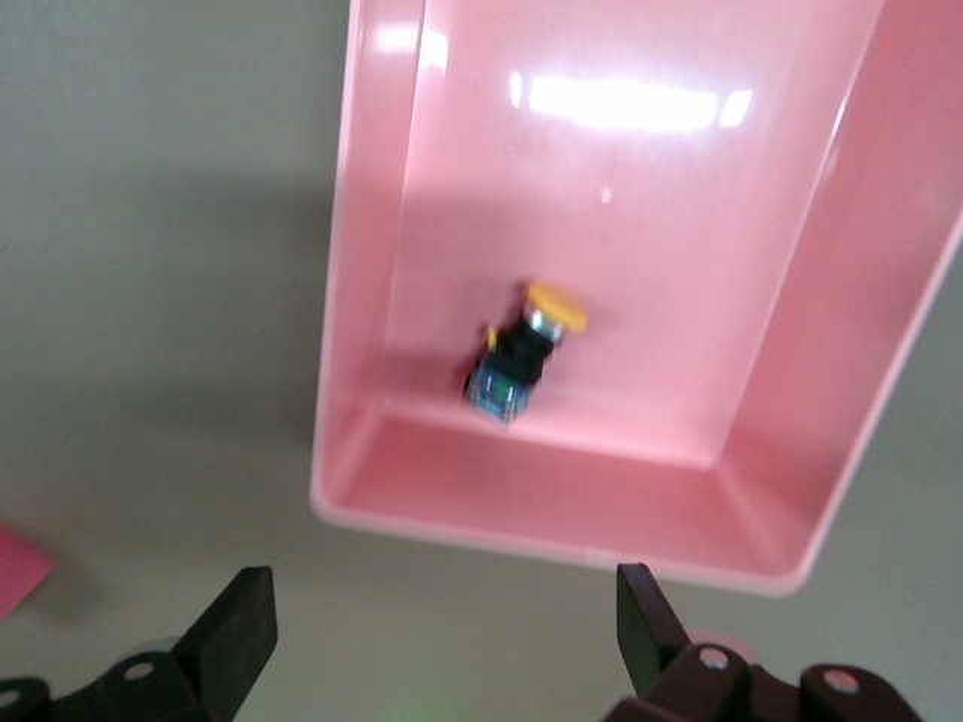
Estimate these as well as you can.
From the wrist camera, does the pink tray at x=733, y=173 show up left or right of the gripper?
right

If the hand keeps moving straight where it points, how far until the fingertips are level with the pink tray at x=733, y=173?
6.4 inches

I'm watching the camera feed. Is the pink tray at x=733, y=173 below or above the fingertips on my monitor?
above

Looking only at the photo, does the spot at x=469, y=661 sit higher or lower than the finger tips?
lower

